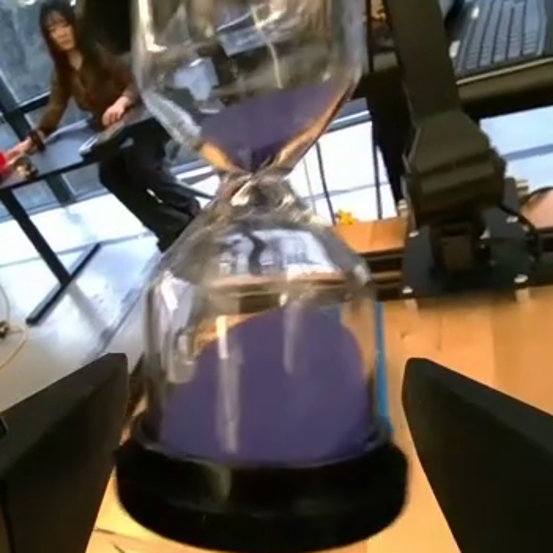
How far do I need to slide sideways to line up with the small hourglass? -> left 0.3 cm
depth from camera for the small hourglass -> 8.0 cm
